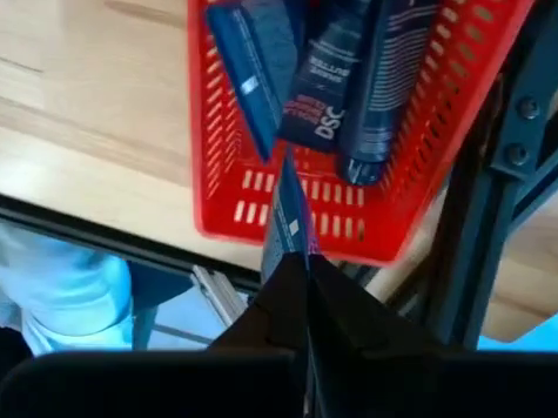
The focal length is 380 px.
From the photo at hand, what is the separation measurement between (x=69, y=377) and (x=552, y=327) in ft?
1.253

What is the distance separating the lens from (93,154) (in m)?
0.251

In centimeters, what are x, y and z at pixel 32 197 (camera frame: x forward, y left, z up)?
(28.6, 18.9, 0.9)

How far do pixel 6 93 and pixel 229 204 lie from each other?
157mm

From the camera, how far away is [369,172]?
0.201 meters

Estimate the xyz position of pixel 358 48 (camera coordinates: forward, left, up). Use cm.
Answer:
(15.8, -3.3, 6.7)

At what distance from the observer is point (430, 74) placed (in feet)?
0.545

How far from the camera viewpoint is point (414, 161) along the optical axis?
182 millimetres

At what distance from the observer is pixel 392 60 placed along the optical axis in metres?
0.160

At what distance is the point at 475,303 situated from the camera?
14.1 centimetres

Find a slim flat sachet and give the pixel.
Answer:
(288, 209)

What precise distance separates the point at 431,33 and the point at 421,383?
0.158 m

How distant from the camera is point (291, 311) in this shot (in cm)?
7.1

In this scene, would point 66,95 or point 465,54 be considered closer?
point 465,54

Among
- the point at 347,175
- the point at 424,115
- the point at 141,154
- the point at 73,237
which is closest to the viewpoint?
the point at 424,115

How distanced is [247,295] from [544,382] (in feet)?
0.888

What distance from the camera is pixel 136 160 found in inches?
9.86

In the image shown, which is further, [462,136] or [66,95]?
[66,95]
